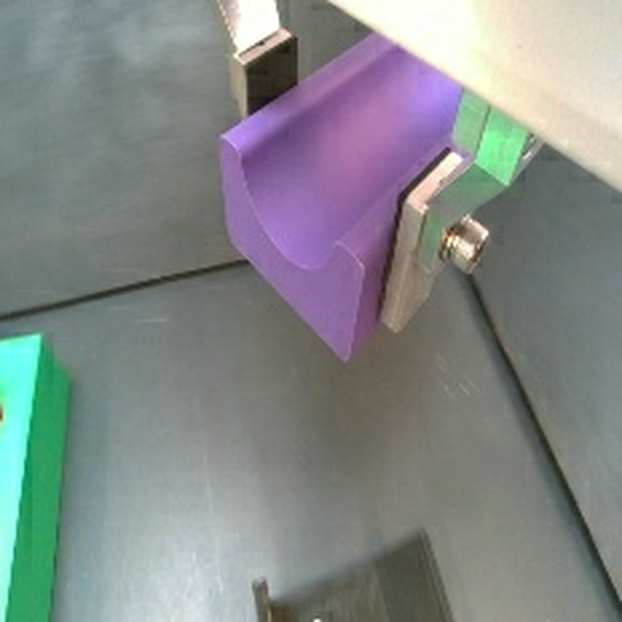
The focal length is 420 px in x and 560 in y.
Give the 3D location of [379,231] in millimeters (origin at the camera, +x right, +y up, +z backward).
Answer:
(19, 17, -120)

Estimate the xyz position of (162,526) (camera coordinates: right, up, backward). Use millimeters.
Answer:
(-102, -111, -284)

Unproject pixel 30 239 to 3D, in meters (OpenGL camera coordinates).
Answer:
(-0.228, 0.043, -0.334)

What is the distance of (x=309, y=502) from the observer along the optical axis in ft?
0.973

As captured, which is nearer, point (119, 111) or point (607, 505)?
point (607, 505)

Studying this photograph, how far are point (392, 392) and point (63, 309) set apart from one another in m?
0.282

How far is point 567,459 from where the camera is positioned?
0.304 m

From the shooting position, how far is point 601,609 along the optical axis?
27.7 centimetres

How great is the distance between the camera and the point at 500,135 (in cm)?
9.3

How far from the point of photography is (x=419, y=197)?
0.108 m

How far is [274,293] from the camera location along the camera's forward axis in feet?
1.214

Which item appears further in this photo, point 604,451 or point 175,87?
point 175,87

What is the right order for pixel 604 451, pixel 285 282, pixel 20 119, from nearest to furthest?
pixel 285 282
pixel 604 451
pixel 20 119

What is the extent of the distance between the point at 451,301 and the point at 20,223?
1.196 feet

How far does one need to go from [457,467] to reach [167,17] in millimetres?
341

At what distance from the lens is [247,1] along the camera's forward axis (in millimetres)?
135

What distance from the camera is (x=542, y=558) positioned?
288 millimetres

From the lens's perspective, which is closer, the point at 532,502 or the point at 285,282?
the point at 285,282

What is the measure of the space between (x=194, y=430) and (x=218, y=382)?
0.034 metres

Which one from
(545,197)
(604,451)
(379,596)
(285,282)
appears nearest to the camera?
(285,282)

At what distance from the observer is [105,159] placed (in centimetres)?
33.4

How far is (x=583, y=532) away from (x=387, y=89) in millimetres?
274

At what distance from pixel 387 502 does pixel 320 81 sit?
0.740 ft
